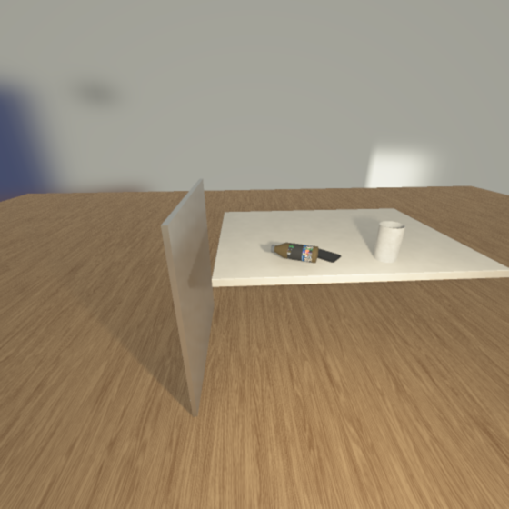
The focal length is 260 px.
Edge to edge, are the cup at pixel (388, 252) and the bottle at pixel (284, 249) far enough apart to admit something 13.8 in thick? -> no
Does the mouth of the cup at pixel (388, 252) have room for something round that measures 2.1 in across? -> yes
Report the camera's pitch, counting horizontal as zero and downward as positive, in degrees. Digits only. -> 25
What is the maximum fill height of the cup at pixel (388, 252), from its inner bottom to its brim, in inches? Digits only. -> 5.0
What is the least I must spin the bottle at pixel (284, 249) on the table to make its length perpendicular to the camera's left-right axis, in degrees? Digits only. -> 69
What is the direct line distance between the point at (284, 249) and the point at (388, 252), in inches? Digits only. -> 14.5
